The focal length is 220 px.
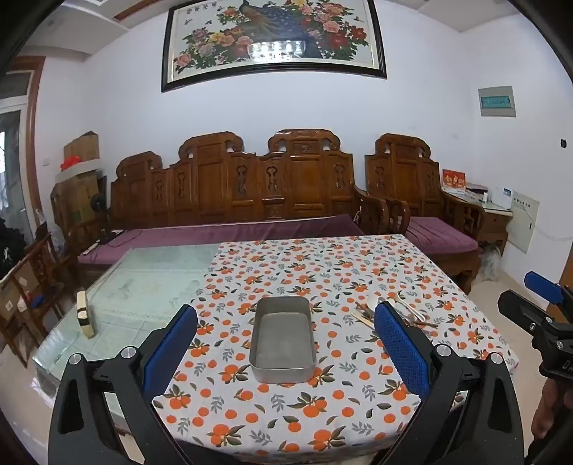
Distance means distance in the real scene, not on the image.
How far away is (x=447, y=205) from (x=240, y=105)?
178.1 cm

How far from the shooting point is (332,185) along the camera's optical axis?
1525 millimetres

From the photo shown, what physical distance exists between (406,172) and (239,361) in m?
1.707

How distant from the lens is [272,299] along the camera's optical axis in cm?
52.5

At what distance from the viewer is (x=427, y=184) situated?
148.9 centimetres

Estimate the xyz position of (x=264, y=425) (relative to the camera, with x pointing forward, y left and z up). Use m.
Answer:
(0.272, 0.036, -0.303)

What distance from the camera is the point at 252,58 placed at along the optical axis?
1210mm

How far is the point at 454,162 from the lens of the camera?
4.685 feet

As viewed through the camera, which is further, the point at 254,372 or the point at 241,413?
the point at 254,372

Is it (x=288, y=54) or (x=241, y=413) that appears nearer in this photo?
(x=241, y=413)

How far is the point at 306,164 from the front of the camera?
4.936 feet

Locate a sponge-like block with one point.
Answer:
(85, 315)

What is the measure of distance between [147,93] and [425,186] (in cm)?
248.7

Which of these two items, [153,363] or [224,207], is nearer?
[153,363]

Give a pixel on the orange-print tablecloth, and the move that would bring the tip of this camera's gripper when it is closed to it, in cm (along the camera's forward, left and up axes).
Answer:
(322, 272), offset (57.8, -12.0, -6.0)

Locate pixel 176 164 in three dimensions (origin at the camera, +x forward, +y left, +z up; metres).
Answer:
(1.503, 0.867, 0.621)

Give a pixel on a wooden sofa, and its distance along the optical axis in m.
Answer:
(251,193), 1.543 m

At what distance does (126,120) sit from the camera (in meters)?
1.354

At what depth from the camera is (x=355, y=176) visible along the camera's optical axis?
5.165 feet

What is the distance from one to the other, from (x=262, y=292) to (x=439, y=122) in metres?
1.968

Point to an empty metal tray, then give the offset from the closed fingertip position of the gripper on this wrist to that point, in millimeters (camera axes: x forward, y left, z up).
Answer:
(284,343), offset (316, 4, -185)
